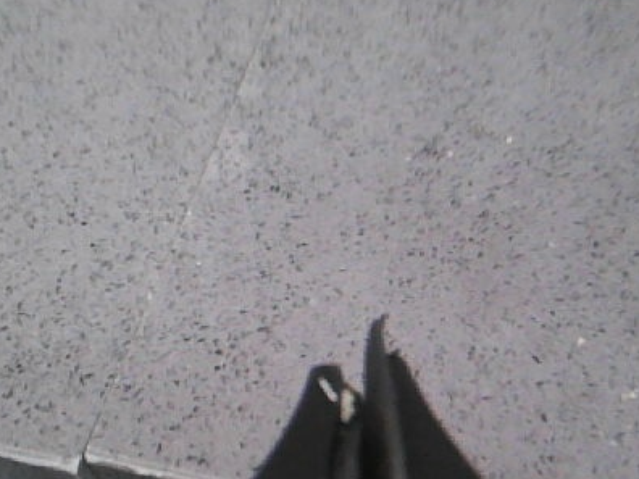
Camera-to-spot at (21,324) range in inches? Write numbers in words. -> eleven inches
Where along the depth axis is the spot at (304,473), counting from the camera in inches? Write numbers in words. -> three inches
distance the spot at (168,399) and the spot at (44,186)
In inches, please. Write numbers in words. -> four inches
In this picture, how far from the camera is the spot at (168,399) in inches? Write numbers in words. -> ten inches
